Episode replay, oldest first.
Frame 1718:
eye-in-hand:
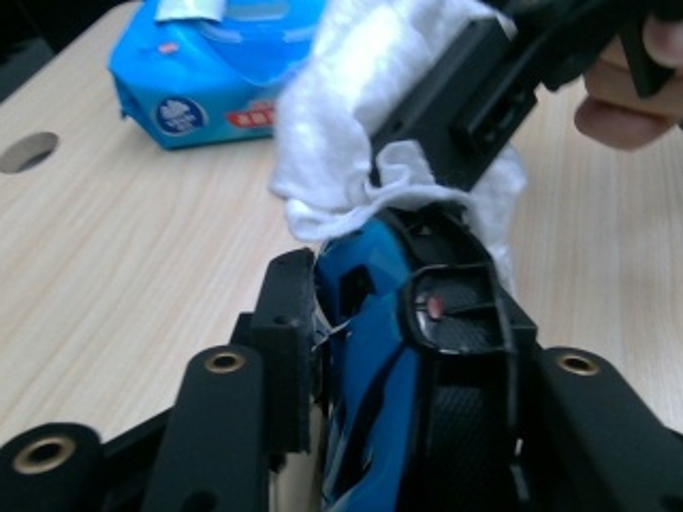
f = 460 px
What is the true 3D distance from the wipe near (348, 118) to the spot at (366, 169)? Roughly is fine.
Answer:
Roughly 10mm in a straight line.
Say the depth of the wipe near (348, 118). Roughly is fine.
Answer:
I'd say 87mm.
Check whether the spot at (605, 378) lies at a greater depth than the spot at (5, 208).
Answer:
no
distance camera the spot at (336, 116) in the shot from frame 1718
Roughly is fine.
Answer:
About 87mm.
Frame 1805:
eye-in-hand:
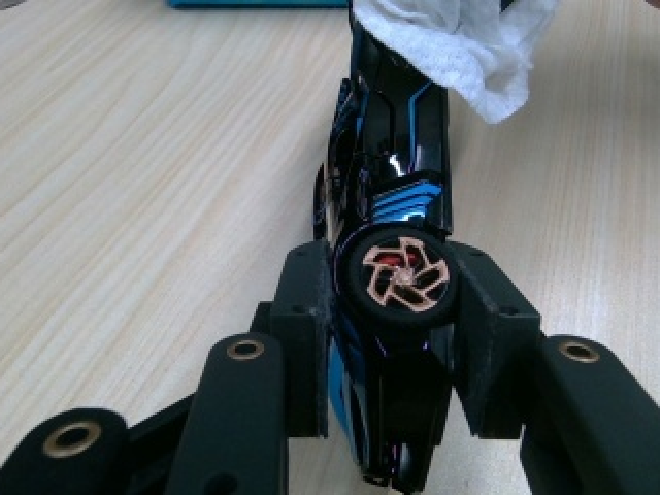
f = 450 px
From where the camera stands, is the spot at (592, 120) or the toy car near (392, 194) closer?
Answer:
The nearer one is the toy car near (392, 194).
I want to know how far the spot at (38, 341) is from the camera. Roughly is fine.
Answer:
About 154mm from the camera.
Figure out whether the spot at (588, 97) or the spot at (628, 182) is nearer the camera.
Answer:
Should be the spot at (628, 182).
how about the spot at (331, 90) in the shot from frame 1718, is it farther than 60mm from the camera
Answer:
yes
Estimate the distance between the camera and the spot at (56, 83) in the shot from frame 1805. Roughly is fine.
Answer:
Around 239mm.
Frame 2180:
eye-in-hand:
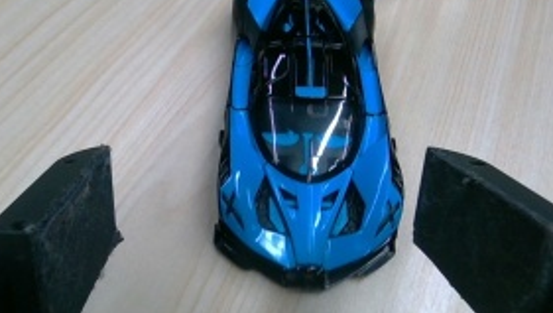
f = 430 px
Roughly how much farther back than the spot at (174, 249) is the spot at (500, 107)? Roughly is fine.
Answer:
48mm behind.
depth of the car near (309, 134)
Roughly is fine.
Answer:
The car near (309, 134) sits about 164mm away.
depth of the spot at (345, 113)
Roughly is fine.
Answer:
Somewhere near 169mm.
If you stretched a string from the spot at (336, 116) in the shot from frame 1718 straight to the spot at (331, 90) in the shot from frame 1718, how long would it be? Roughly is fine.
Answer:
5mm or so.
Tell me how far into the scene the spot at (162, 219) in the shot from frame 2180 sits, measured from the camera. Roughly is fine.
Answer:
About 168mm from the camera.
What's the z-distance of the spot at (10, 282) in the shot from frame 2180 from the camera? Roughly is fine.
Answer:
It's roughly 62mm from the lens.
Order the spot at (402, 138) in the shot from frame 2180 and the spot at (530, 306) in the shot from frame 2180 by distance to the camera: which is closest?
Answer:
Looks like the spot at (530, 306) in the shot from frame 2180.
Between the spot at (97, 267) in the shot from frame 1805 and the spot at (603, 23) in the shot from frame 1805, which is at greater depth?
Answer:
Looks like the spot at (603, 23) in the shot from frame 1805.
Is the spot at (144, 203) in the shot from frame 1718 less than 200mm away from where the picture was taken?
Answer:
no
